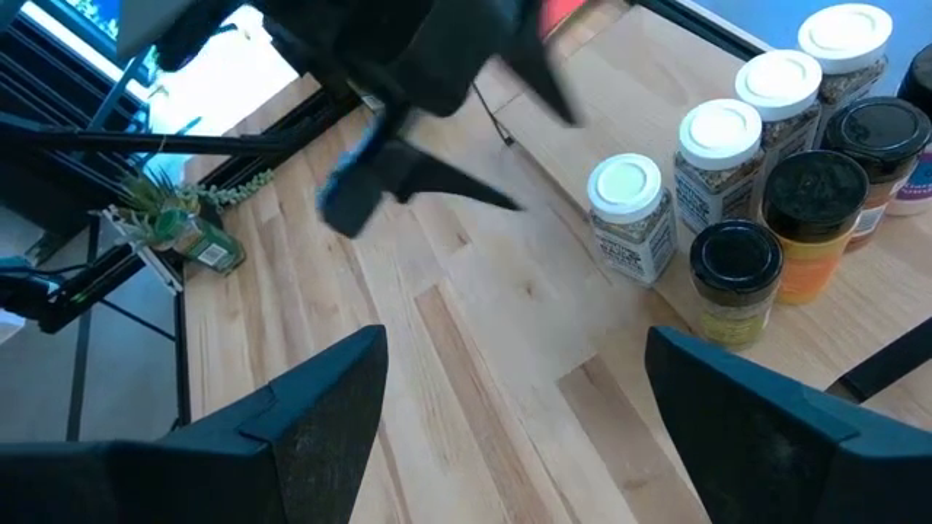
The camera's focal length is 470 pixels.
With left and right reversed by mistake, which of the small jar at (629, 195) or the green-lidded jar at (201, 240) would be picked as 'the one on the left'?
The small jar
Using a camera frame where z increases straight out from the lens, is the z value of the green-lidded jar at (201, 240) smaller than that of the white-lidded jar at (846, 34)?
No
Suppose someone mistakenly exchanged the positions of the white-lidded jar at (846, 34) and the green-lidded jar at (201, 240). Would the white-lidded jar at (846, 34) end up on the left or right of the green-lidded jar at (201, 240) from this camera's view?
Left
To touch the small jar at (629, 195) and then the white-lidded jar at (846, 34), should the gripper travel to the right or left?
Right
